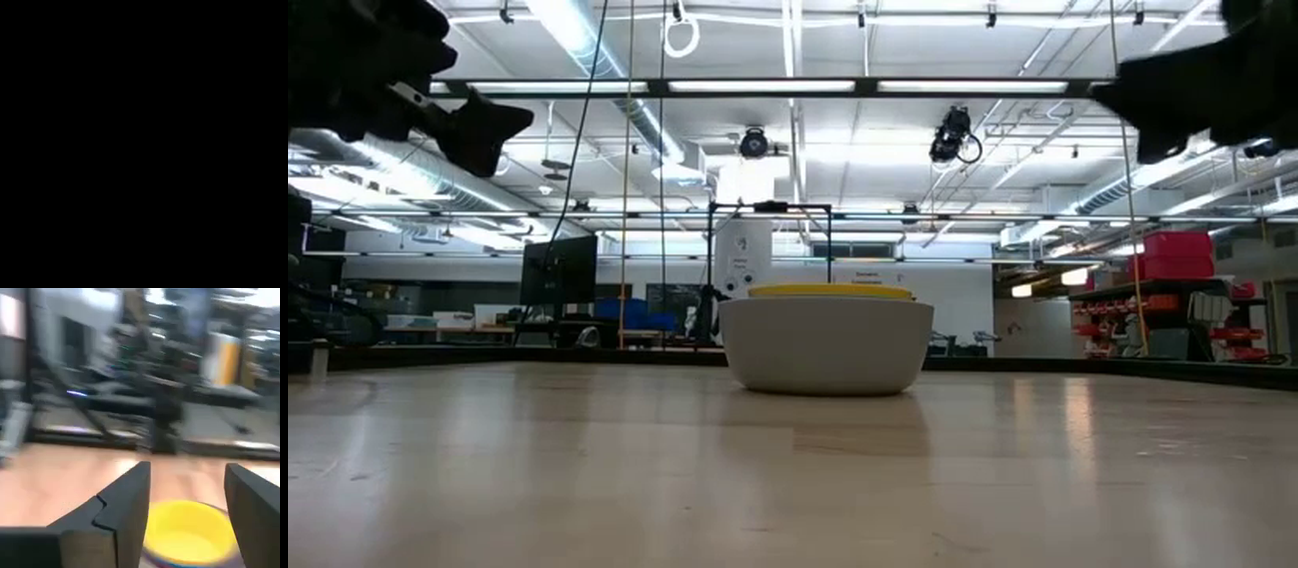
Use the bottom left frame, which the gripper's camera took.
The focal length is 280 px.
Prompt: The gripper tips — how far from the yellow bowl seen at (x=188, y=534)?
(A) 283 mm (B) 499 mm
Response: (A)

